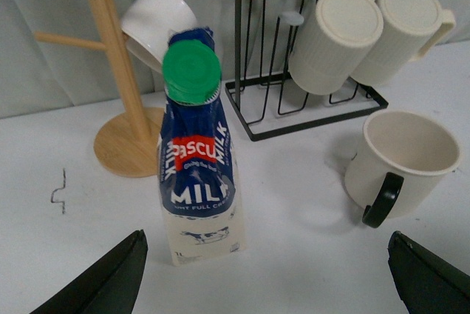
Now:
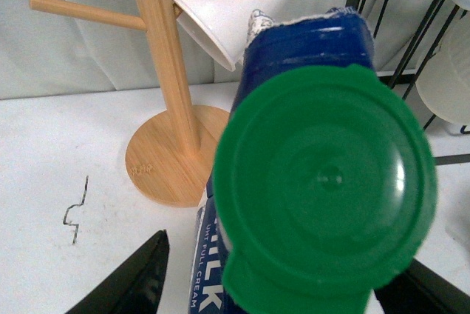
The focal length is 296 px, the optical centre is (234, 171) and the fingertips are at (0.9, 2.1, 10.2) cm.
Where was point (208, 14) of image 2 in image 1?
[147, 37]
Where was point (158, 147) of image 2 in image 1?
[118, 139]
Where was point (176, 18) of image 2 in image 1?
[125, 42]
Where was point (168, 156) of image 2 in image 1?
[127, 144]
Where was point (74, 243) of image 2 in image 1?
[63, 213]
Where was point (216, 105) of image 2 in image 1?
[158, 106]
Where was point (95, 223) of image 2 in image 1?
[78, 198]
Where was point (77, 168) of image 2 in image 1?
[53, 164]
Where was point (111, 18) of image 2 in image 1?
[80, 43]
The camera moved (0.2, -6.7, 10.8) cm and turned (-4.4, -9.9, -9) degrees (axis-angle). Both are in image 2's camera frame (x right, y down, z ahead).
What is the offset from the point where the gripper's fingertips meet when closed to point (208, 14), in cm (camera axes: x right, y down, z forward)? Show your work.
Same point in image 1: (147, 37)
Lens distortion: small, but the shift is too small to rely on once the turn is undone
Estimated depth ~ 18.2 cm
Right of the camera = (x - centre x) * depth / focal length = (208 - 234) * 18.2 / 296 = -1.6 cm
Down from the camera = (y - centre y) * depth / focal length = (14 - 171) * 18.2 / 296 = -9.7 cm
From the fingertips = (right, down, depth) - fingertips = (-1.6, -9.7, 18.2) - (0.9, 2.1, 10.2) = (-2.5, -11.8, 8.0) cm
Is that point where the fingertips would close? no
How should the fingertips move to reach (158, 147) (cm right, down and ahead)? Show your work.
Same point in image 1: (118, 139)
Lens distortion: small
Corrected for the turn = (118, 139) rotated by (4.4, 9.9, 9) degrees = (180, 105)
Disparity in y = 105 - 147 = -42 px
Pixels from centre = 105 - 171 = -66 px
Depth = (focal length * move down - pixels from centre * move ahead) / disparity = (296 * (-6.7) - (-66) * 10.8) / (-42) = (-1983.2 - (-712.8)) / (-42) = -1270.4 / (-42) = 30.2 cm
Right of the camera = (x - centre x) * depth / focal length = (158 - 234) * 30.2 / 296 = -7.8 cm
Down from the camera = (y - centre y) * depth / focal length = (147 - 171) * 30.2 / 296 = -2.4 cm
From the fingertips = (right, down, depth) - fingertips = (-7.8, -2.4, 30.2) - (0.9, 2.1, 10.2) = (-8.7, -4.5, 20.0) cm
Is that point where the fingertips would close? no
